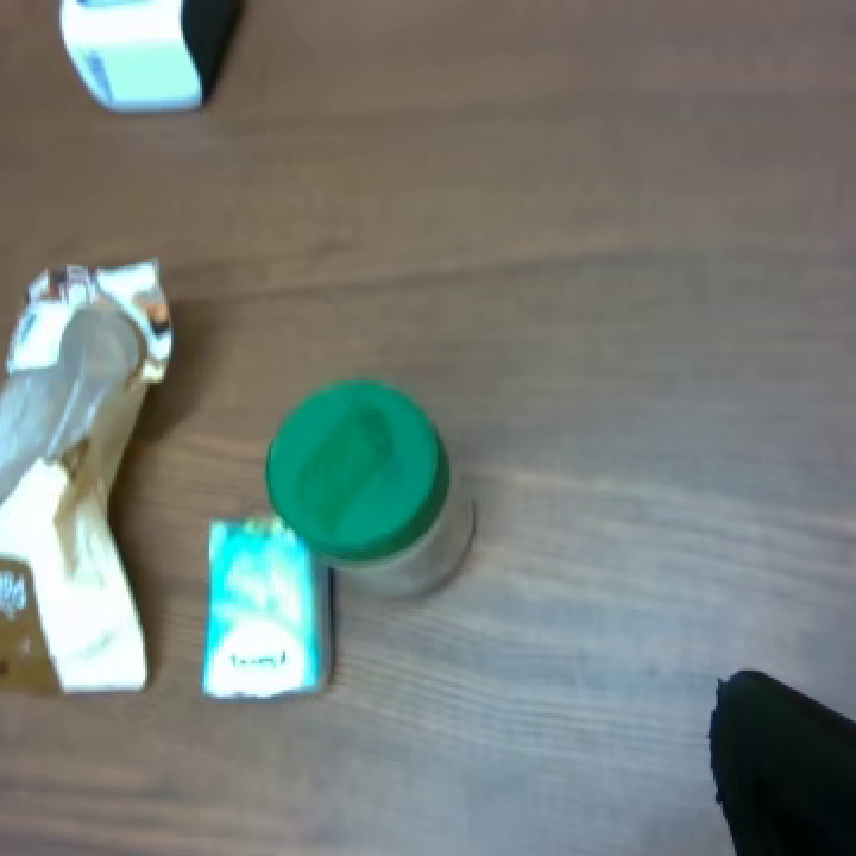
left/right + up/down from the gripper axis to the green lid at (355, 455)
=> 2 mm to the right, 55 mm down
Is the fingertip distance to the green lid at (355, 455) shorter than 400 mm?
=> Yes
